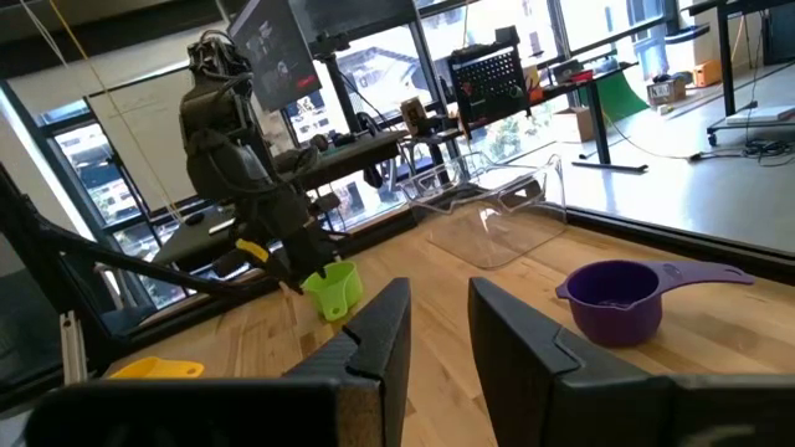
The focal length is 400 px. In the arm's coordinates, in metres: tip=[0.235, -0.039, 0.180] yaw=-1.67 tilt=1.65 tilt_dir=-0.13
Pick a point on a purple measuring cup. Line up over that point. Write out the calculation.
Purple measuring cup: pixel (614, 291)
Where the gripper would land: below the image
Error right in the image: about 0.133 m
Error up in the image: about 0.235 m
Image right, in the arm's axes = (cos(yaw), sin(yaw)) = (cos(-1.67), sin(-1.67)) = (-0.099, -0.995)
Image up, in the arm's axes = (-sin(yaw), cos(yaw)) = (0.995, -0.099)
Move = error right * image right + error up * image up = 0.133 * (-0.099, -0.995) + 0.235 * (0.995, -0.099) = (0.221, -0.156) m
Goal = tip + move = (0.235, -0.039) + (0.221, -0.156) = (0.456, -0.195) m
Distance to move = sqrt(0.221^2 + (-0.156)^2) = 0.271 m
Lined up before the move (within 0.02 m)? 0.271 >= 0.02, so no
